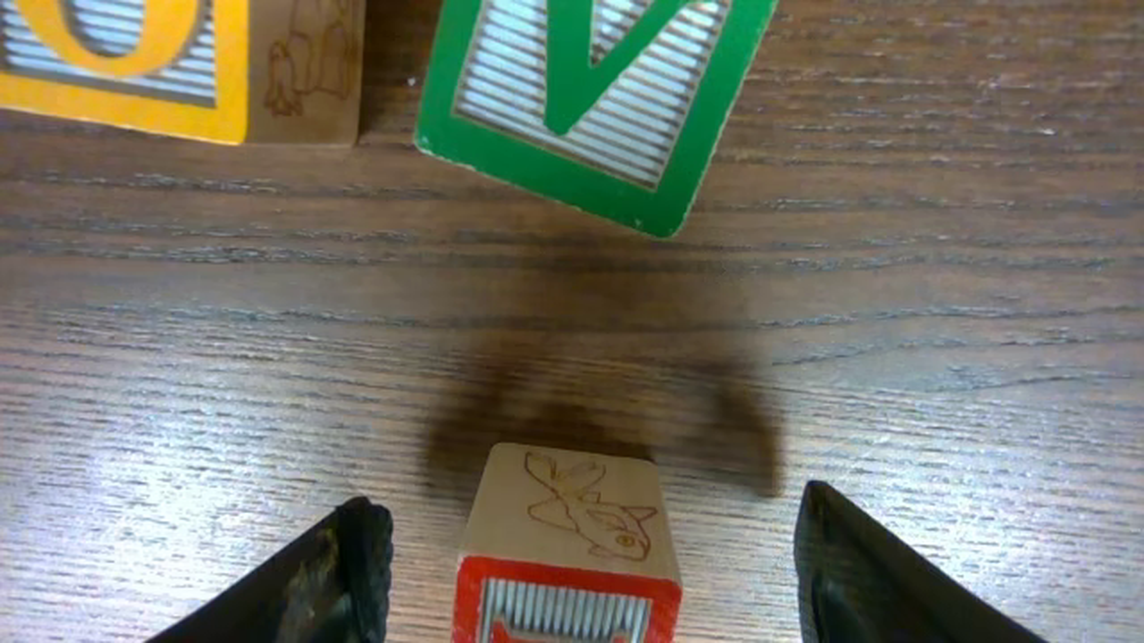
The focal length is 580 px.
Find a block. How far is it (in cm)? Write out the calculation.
Pixel: (569, 568)
Edges: (463, 542), (671, 542)
Size in pixels = 671 - 463 = 208 px
Actual size ≈ 2.8 cm
Depth = focal length * actual size / size in pixels = 580 * 2.8 / 208 = 7.8 cm
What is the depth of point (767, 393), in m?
0.099
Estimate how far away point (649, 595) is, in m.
0.074
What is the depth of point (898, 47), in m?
0.084
